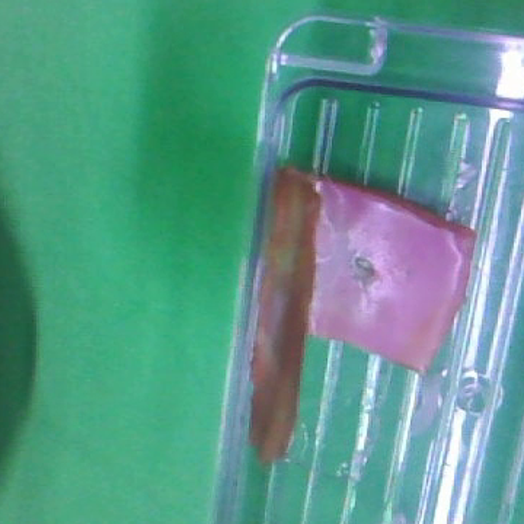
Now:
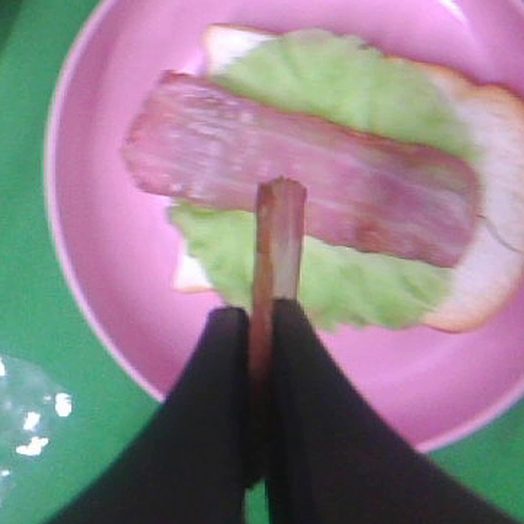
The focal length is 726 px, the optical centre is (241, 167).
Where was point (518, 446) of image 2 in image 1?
out of view
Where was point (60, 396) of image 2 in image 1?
out of view
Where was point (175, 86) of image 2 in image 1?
out of view
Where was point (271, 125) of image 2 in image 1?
out of view
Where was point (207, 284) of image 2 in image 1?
out of view
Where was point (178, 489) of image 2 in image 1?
on the gripper
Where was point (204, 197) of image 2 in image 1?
out of view
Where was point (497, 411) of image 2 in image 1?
out of view
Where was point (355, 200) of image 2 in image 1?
out of view
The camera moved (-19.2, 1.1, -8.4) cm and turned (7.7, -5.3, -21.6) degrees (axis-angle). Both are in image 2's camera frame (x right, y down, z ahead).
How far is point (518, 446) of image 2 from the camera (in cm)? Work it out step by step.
In image 1: out of view, so can't triangulate
Estimated depth: about 29.5 cm
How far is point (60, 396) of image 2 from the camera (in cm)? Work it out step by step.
In image 1: out of view, so can't triangulate
Estimated depth: about 33.1 cm
